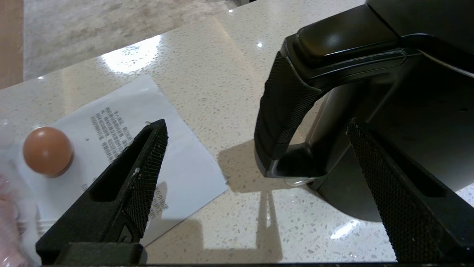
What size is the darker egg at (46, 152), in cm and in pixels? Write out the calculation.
Physical size ≈ 5.1 cm
Endpoints: (38, 173), (57, 129)
Size in the image = √((57 − 38)² + (173 − 129)²) = 48 px
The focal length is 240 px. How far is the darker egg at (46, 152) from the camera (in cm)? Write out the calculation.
Depth = focal length × physical size ÷ size in the image = 240 × 5.1 ÷ 48 = 25.5 cm
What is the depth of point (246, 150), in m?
0.273
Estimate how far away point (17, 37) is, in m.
1.783
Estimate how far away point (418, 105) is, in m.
0.120
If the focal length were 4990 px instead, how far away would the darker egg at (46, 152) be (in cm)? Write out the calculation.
Depth = focal length × physical size ÷ size in the image = 4990 × 5.1 ÷ 48 = 530.2 cm
